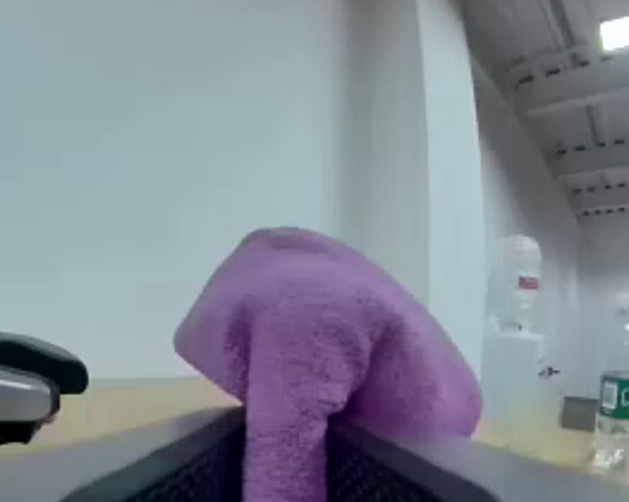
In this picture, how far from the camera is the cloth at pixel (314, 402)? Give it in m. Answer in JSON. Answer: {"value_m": 0.090}
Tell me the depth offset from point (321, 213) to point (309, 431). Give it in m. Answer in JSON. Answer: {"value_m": -1.058}
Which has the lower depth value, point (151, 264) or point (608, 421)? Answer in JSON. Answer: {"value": "point (608, 421)"}
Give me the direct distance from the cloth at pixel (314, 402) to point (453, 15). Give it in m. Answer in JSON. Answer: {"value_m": 2.071}
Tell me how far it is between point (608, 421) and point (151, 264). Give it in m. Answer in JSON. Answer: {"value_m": 0.862}
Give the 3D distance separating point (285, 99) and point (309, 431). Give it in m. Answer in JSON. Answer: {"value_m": 1.119}
